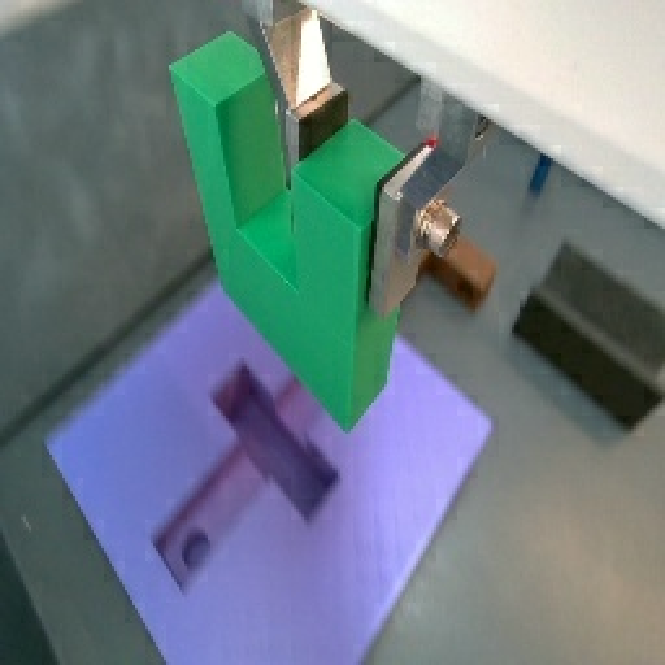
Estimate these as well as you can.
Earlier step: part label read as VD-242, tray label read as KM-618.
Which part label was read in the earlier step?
The part label was read as VD-242.

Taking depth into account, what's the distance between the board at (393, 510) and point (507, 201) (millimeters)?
About 347 millimeters.

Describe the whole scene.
A metal gripper is holding a green U-shaped block over a light purple board with a cross-shaped recess in it. The board lies on a grey surface, with a small brown block and a dark block off to the right. A plain grey panel or wall is on the left.

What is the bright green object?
A U-shaped block

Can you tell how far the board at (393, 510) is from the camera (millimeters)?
About 271 millimeters.

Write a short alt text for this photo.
A gripper holds a green block above a purple board with a recessed slot.

